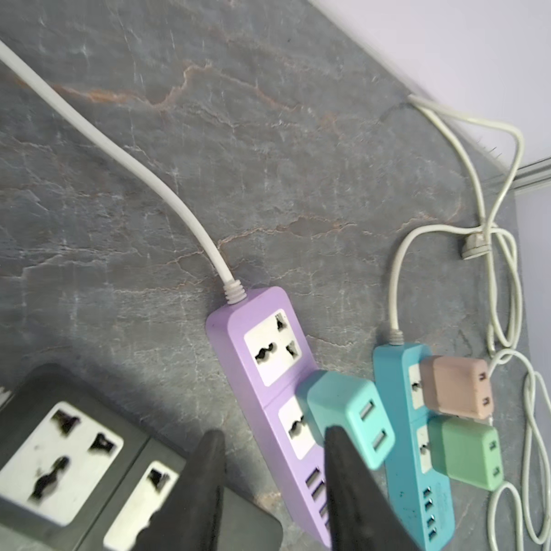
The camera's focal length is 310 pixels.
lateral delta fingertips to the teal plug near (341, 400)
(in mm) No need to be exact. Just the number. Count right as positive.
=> +40
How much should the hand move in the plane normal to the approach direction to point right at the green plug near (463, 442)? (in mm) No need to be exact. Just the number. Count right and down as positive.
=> (+157, +138)
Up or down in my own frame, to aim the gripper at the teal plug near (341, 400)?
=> down
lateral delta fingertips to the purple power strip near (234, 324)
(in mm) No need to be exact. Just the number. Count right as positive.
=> -19
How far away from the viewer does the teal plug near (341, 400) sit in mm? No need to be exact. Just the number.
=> 166
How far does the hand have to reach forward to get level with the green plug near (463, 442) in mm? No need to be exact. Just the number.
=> 100
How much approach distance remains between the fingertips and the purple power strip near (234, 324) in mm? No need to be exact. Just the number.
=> 87
